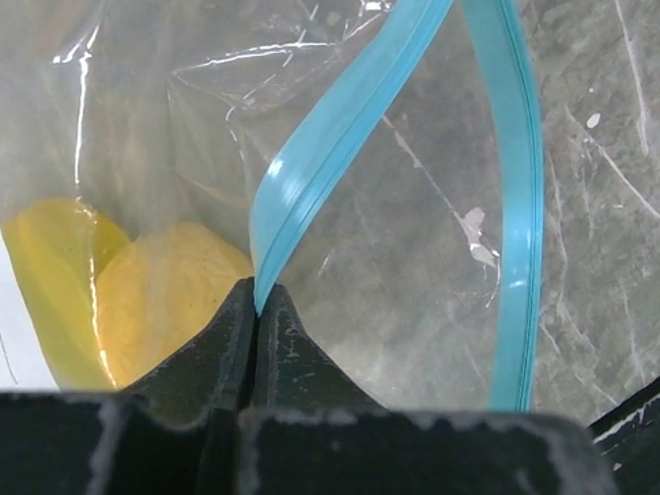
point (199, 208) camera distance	299mm
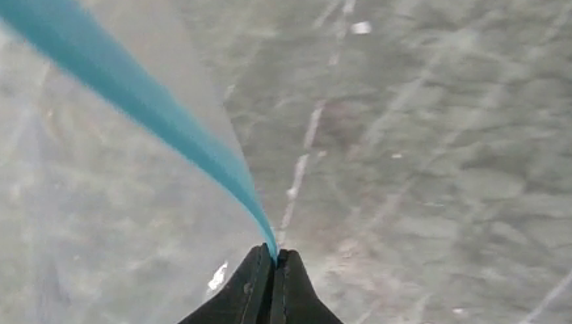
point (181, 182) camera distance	310mm
